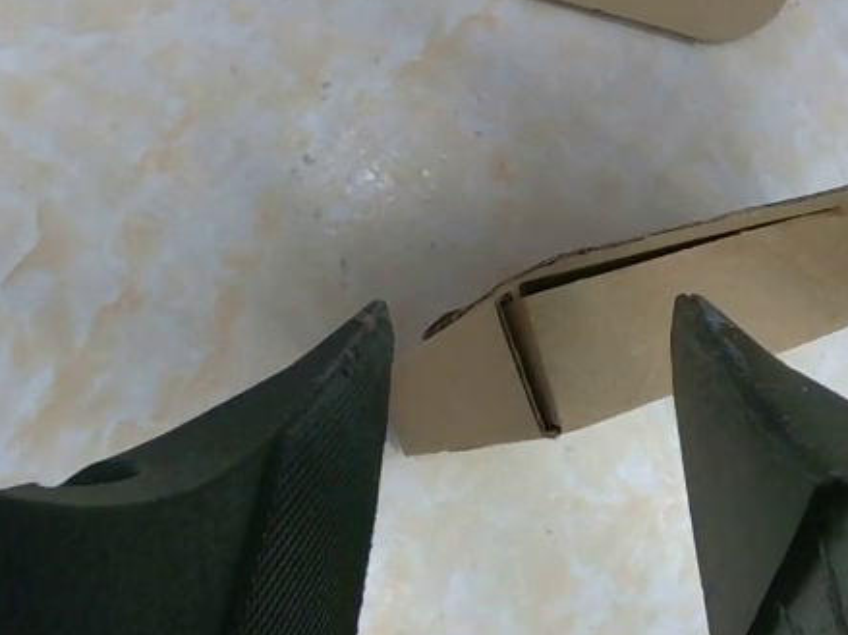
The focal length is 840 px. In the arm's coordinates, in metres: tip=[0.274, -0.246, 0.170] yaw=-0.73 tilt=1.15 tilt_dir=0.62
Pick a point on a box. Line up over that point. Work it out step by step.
Box: pixel (543, 361)
Going straight down, the gripper lands at: (340, 358)
Error right in the picture ≈ 0.014 m
Error up in the picture ≈ -0.006 m
Picture right, in the arm's axes = (cos(yaw), sin(yaw)) = (cos(-0.73), sin(-0.73)) = (0.745, -0.667)
Picture up, in the arm's axes = (-sin(yaw), cos(yaw)) = (0.667, 0.745)
Move = error right · picture right + error up · picture up = 0.014 · (0.745, -0.667) + (-0.006) · (0.667, 0.745) = (0.006, -0.014) m
Target = tip + move = (0.274, -0.246) + (0.006, -0.014) = (0.280, -0.260) m
Length of the move = √(0.006² + (-0.014)²) = 0.015 m
Lined up before the move (within 0.02 m)? 0.015 < 0.02, so yes
